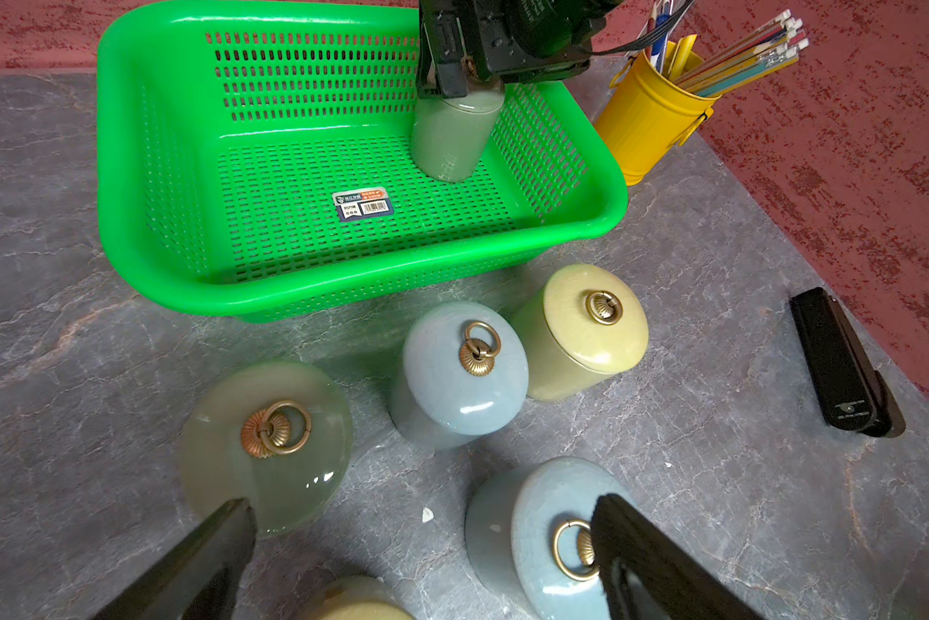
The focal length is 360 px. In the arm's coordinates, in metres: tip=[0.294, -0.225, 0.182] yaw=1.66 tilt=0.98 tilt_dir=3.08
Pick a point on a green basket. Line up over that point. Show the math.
Green basket: pixel (304, 295)
Where the gripper would land: (368, 516)
Error right in the picture ≈ -0.051 m
Error up in the picture ≈ 0.102 m
Picture right, in the arm's axes = (cos(yaw), sin(yaw)) = (cos(1.66), sin(1.66)) = (-0.089, 0.996)
Picture up, in the arm's axes = (-sin(yaw), cos(yaw)) = (-0.996, -0.089)
Move = error right × picture right + error up × picture up = -0.051 × (-0.089, 0.996) + 0.102 × (-0.996, -0.089) = (-0.097, -0.060) m
New position = tip + move = (0.294, -0.225) + (-0.097, -0.060) = (0.197, -0.285) m
Length of the move = √((-0.097)² + (-0.060)²) = 0.114 m
Lined up before moving (within 0.02 m)? 0.114 ≥ 0.02, so no
